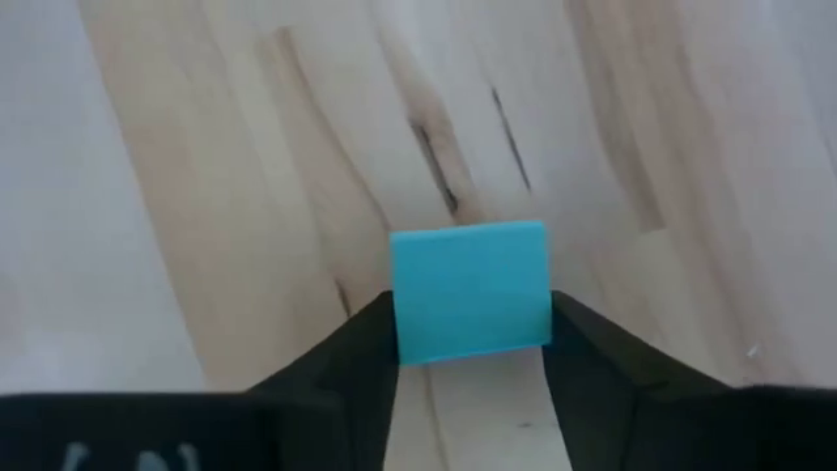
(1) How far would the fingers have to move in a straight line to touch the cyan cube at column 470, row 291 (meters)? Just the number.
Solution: 0.021
